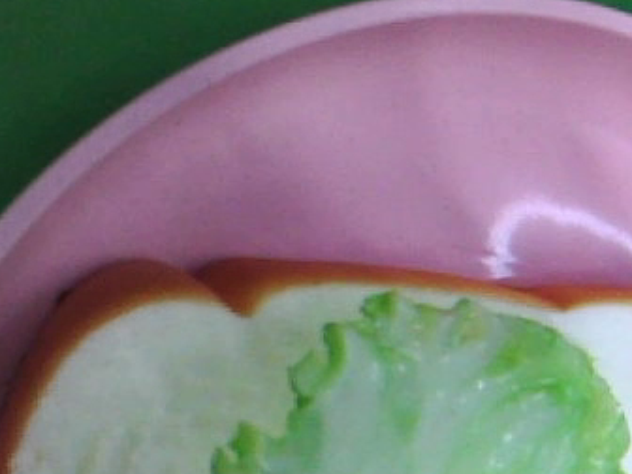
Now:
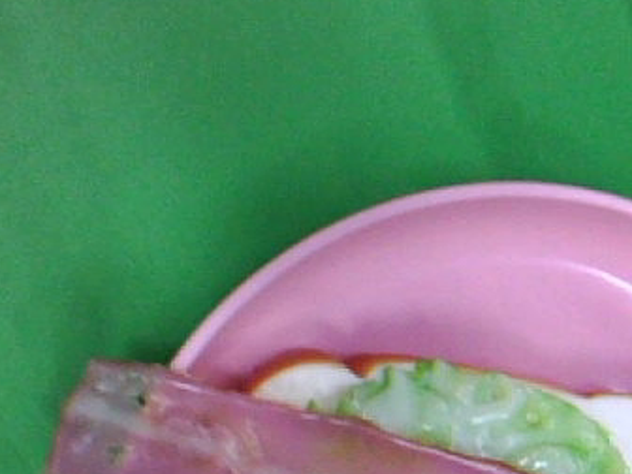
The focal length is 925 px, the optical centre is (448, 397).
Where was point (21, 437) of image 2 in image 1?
out of view
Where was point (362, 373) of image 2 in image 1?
[246, 309]
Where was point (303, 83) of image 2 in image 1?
out of view
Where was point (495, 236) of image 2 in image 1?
[425, 66]
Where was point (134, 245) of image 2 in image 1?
out of view
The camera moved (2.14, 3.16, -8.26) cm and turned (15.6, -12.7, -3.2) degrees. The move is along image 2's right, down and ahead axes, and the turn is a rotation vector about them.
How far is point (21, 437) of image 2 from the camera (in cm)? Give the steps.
Same point in image 1: out of view, so can't triangulate
Depth by eye ~ 24.0 cm
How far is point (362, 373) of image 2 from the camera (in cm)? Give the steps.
Same point in image 1: (246, 309)
Lens distortion: small
Corrected for the turn = (246, 309) rotated by (-15.6, 12.7, 3.2) degrees = (452, 558)
Disparity in y = 558 - 373 = 185 px
Pixels from centre = 558 - 397 = 161 px
Depth = (focal length * move down - pixels from centre * move ahead) / disparity = (925 * 3.16 - 161 * (-8.26)) / 185 = (2923 - (-1329.86)) / 185 = 4252.86 / 185 = 23.0 cm
